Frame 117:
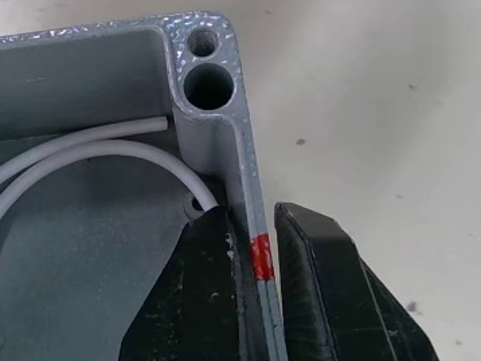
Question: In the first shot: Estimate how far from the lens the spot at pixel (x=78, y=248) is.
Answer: 106 mm.

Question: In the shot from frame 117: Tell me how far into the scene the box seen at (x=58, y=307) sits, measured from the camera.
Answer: 104 mm.

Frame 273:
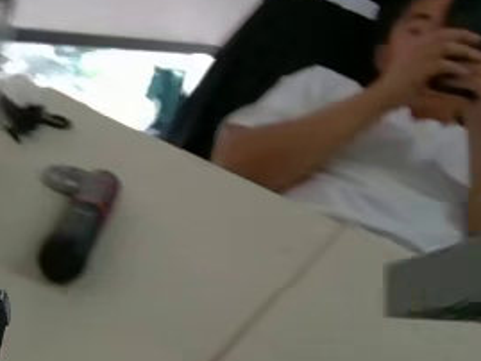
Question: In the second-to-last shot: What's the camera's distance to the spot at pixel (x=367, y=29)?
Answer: 129 mm.

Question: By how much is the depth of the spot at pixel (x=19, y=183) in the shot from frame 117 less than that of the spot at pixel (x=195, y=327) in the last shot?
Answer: 344 mm.

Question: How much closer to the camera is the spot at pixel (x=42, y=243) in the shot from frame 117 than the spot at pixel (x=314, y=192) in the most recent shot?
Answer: 894 mm.

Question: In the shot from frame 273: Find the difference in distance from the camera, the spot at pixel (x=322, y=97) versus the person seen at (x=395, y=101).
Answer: 190 mm.

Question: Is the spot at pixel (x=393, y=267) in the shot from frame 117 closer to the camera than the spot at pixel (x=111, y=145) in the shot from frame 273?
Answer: Yes.

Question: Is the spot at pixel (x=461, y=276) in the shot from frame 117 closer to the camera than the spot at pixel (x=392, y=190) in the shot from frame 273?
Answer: Yes.

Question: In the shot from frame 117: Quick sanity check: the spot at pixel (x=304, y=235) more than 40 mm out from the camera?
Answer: Yes.

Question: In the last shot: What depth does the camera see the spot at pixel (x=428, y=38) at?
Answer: 914 mm.

